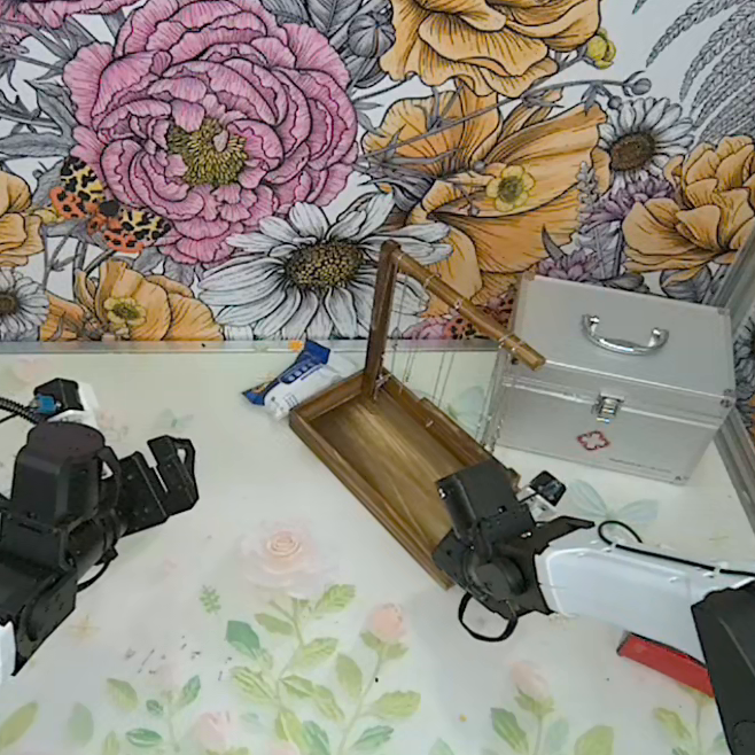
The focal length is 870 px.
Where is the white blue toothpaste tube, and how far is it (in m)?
(298, 379), 1.158 m
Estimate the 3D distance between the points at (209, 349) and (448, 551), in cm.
51.6
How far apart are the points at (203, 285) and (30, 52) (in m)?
0.371
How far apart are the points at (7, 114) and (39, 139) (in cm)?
4.4
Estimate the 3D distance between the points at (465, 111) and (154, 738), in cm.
77.1
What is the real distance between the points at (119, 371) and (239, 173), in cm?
34.5
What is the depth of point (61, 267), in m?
1.180
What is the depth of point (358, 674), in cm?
93.0
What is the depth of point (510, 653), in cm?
93.6
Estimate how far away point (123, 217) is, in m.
1.113
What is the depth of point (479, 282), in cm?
120.7
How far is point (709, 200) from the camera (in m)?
1.108
